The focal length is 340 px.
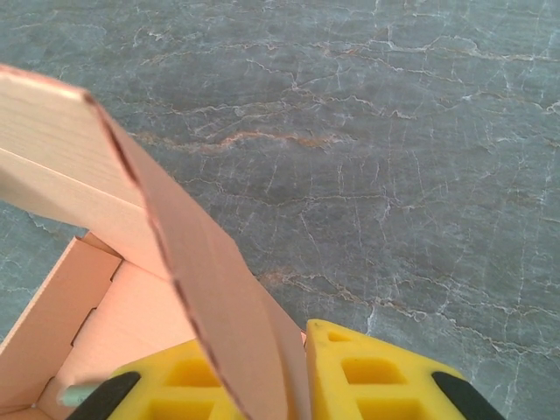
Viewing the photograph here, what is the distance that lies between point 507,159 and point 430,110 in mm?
58

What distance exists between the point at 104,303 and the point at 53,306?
0.031m

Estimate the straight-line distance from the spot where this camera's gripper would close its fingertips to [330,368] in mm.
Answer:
29

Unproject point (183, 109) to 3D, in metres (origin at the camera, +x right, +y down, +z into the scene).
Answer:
(-0.084, -0.082, 0.287)

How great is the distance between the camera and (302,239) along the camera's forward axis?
21.5 centimetres

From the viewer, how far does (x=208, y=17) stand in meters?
0.332

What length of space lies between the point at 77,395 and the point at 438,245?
226 mm

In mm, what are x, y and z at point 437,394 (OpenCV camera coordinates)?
(26, 32, 57)

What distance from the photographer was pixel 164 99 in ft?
0.980

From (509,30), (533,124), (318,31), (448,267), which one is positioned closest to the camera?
(448,267)

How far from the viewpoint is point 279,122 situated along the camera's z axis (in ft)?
0.847

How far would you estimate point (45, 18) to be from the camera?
0.405 m

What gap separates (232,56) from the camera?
301 mm

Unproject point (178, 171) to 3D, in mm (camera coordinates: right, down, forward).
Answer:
(-80, -27, 260)

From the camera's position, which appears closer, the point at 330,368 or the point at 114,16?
the point at 330,368

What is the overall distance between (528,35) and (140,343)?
333 mm

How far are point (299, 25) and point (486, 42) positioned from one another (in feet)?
0.485

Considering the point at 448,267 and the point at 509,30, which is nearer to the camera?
the point at 448,267

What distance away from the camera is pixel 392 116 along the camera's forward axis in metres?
0.237

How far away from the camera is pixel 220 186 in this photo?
246mm

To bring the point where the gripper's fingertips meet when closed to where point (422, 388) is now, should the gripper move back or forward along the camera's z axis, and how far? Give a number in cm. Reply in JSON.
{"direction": "back", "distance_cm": 3.4}

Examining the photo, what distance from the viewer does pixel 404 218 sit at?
206mm

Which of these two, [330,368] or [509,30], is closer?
[330,368]

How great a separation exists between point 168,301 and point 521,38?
30.2 centimetres

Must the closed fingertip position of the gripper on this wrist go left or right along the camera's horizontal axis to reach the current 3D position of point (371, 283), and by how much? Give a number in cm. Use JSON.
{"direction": "right", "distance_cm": 5.0}

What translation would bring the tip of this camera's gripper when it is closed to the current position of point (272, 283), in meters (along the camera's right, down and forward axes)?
(-0.007, 0.011, 0.114)

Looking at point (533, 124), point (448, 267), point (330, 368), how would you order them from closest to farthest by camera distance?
point (330, 368), point (448, 267), point (533, 124)
